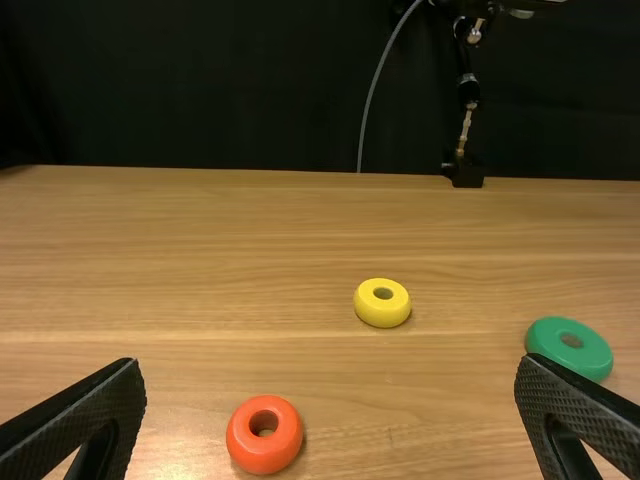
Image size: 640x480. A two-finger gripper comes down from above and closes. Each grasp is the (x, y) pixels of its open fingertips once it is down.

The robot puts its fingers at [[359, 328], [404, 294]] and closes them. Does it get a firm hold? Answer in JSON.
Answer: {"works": true}

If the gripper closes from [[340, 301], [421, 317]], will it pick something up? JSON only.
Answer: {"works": true}

